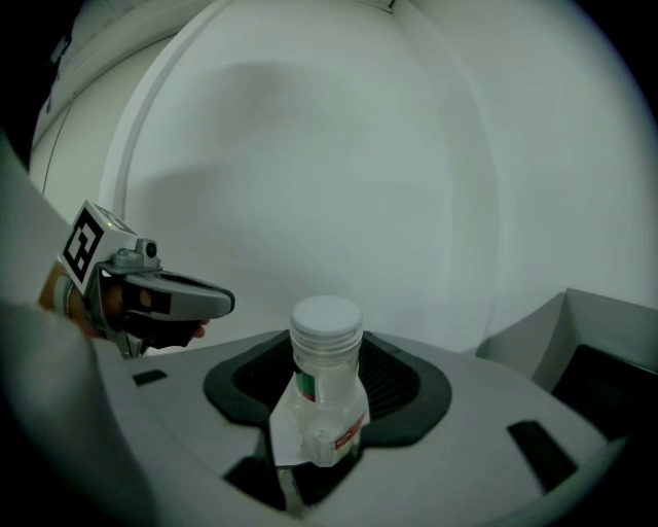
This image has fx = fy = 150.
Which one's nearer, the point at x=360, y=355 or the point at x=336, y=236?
The nearer one is the point at x=360, y=355.
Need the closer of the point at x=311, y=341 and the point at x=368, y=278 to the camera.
The point at x=311, y=341, it seems.
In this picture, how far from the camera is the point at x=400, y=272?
Estimated at 0.374 m.
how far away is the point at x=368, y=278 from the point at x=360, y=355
Roughly 0.276 m in a straight line.
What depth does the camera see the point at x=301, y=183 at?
Somewhere near 0.294 m.
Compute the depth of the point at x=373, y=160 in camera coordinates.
That's 0.323 m.
